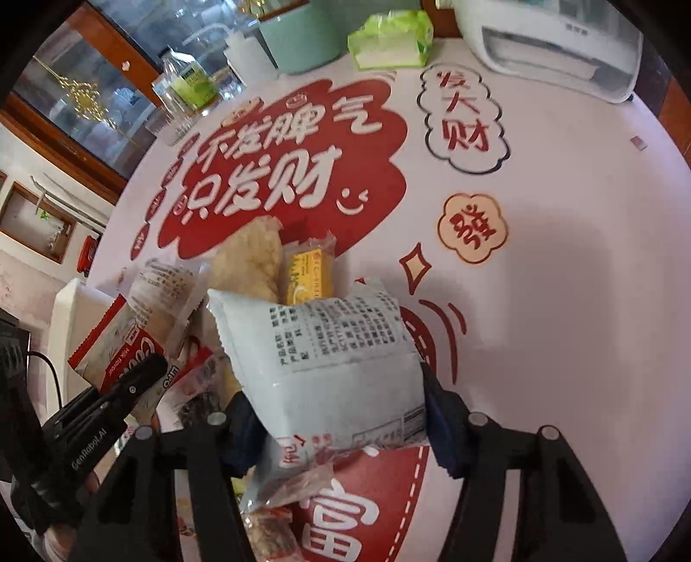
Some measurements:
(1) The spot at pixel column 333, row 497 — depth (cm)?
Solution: 13.7 centimetres
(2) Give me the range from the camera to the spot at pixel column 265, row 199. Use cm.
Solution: 23.2 centimetres
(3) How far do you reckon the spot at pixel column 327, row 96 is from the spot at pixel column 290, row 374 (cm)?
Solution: 34.1 centimetres
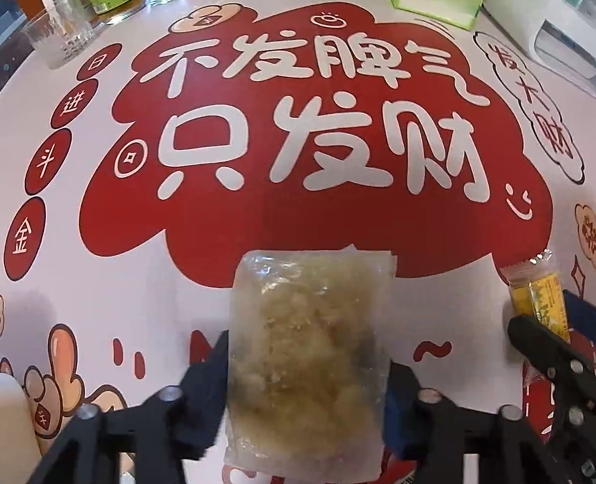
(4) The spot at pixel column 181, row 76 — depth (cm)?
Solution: 18.7 centimetres
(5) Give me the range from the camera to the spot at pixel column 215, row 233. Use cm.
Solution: 14.2 centimetres
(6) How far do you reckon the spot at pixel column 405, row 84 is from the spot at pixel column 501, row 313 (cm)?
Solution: 16.9 centimetres
